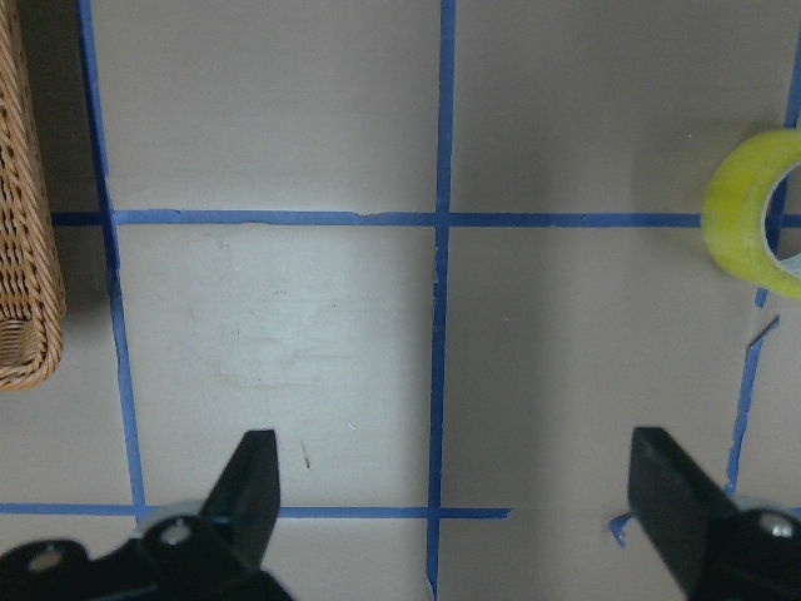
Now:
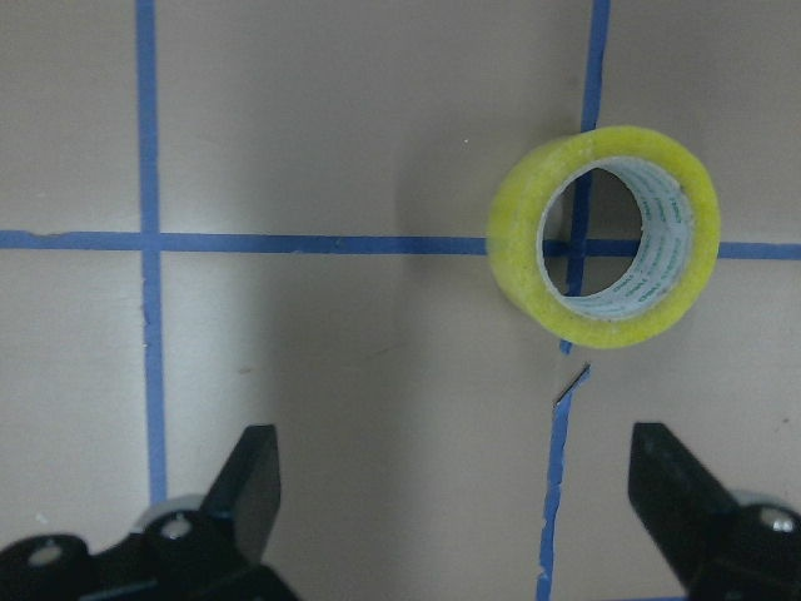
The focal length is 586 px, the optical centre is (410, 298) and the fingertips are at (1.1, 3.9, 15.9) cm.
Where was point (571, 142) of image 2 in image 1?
[793, 139]
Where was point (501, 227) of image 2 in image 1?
[723, 206]
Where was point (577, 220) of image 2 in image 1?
[777, 200]
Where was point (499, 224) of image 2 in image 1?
[721, 203]
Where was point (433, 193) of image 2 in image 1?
[661, 178]
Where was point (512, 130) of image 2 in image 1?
[727, 128]
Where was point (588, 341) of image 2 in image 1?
[795, 296]
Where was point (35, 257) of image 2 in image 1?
[358, 230]
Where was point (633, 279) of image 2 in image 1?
out of view
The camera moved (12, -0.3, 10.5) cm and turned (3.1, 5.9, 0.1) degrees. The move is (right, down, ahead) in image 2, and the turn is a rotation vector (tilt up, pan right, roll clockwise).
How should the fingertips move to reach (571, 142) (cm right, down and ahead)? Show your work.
In image 1: (793, 139)
Lens distortion: small
With the camera's turn undone = (793, 139) rotated by (-3.1, -5.9, -0.1) degrees = (708, 180)
Parallax in x = 708 - 571 = 137 px
Pixels from centre = 708 - 410 = 298 px
Depth = (focal length × move right - pixels from centre × move ahead) / parallax = (586 × 12 - 298 × 10.5) / 137 = (7032 - 3129) / 137 = 3903 / 137 = 28.5 cm
Right of the camera = (x - centre x) × depth / focal length = (571 - 410) × 28.5 / 586 = 7.8 cm
Down from the camera = (y - centre y) × depth / focal length = (142 - 298) × 28.5 / 586 = -7.6 cm
Offset = (right, down, depth) - fingertips = (7.8, -7.6, 28.5) - (1.1, 3.9, 15.9) = (6.7, -11.5, 12.6) cm
Would the fingertips close on that exact spot? no
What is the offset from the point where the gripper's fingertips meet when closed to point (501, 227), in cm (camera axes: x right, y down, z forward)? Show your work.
In image 1: (723, 206)
Lens distortion: small
With the camera's turn undone = (723, 206) rotated by (-3.1, -5.9, -0.1) degrees = (647, 241)
Parallax in x = 647 - 501 = 146 px
Pixels from centre = 647 - 410 = 237 px
Depth = (focal length × move right - pixels from centre × move ahead) / parallax = (586 × 12 - 237 × 10.5) / 146 = (7032 - 2488.5) / 146 = 4543.5 / 146 = 31.1 cm
Right of the camera = (x - centre x) × depth / focal length = (501 - 410) × 31.1 / 586 = 4.8 cm
Down from the camera = (y - centre y) × depth / focal length = (227 - 298) × 31.1 / 586 = -3.8 cm
Offset = (right, down, depth) - fingertips = (4.8, -3.8, 31.1) - (1.1, 3.9, 15.9) = (3.7, -7.7, 15.2) cm
Would the fingertips close on that exact spot? no
